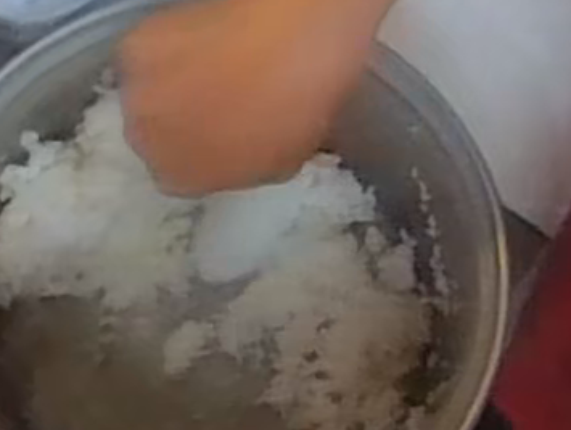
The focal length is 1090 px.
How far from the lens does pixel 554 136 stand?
0.635 m

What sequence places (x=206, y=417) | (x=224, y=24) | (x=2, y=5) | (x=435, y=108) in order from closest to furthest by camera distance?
(x=224, y=24)
(x=435, y=108)
(x=206, y=417)
(x=2, y=5)

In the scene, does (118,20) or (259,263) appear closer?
(118,20)

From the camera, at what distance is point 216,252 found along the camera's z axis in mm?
547

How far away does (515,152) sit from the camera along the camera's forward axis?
635 millimetres

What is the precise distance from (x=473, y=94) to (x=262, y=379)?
8.53 inches

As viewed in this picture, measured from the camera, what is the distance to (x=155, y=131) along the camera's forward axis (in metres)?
0.406

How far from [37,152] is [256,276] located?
125 millimetres

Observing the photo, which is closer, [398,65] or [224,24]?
[224,24]

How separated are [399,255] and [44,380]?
0.187m

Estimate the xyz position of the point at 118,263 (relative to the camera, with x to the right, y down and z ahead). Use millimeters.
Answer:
(-85, 24, 545)

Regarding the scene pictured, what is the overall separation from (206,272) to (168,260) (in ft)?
0.069

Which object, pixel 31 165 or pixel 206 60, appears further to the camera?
pixel 31 165

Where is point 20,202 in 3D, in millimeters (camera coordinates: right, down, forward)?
(-121, -6, 489)

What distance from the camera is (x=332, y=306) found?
1.735 ft

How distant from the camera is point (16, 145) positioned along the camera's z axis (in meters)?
0.481

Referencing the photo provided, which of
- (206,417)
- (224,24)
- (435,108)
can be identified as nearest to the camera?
(224,24)

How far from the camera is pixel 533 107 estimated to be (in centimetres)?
63.4

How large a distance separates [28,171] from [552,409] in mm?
269

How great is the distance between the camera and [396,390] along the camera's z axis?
1.700ft

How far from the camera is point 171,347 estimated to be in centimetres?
53.5

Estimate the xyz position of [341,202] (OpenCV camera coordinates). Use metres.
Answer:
(0.028, -0.006, 0.552)

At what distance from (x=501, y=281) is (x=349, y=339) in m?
0.122
